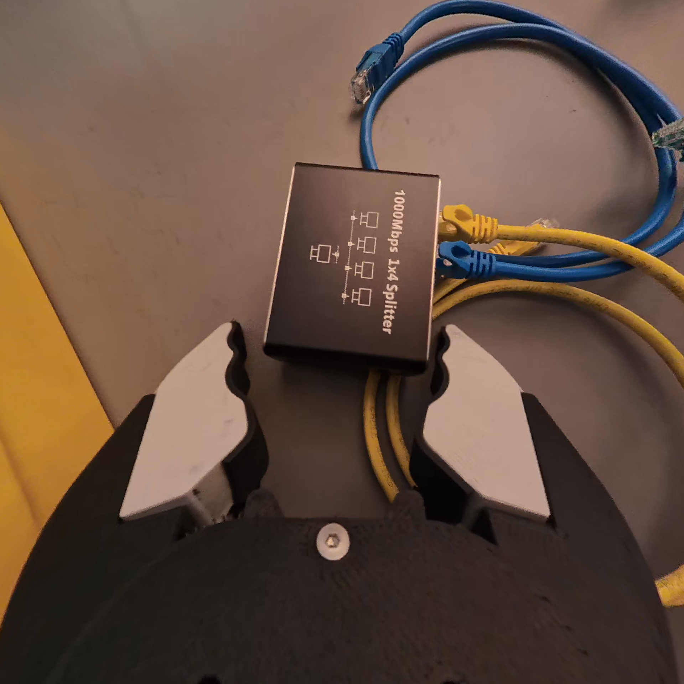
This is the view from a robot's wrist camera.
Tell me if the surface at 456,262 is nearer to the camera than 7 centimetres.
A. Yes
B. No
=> B
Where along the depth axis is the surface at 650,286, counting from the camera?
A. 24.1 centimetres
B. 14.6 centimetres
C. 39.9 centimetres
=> B
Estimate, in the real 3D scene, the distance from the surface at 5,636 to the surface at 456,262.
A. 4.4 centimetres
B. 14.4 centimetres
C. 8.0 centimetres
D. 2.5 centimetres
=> B
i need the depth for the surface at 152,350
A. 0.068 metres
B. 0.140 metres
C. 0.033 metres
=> B
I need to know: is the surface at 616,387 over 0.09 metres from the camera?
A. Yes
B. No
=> A
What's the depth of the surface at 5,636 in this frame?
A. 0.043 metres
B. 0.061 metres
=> A
